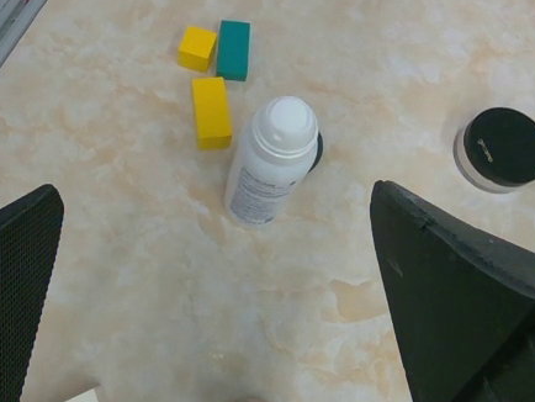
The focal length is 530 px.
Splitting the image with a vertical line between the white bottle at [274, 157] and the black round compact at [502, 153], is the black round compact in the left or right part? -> right
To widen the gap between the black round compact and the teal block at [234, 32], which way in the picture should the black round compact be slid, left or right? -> right
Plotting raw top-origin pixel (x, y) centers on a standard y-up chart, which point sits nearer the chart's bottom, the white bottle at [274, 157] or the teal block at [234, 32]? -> the teal block
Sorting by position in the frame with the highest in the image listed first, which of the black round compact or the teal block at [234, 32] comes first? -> the teal block
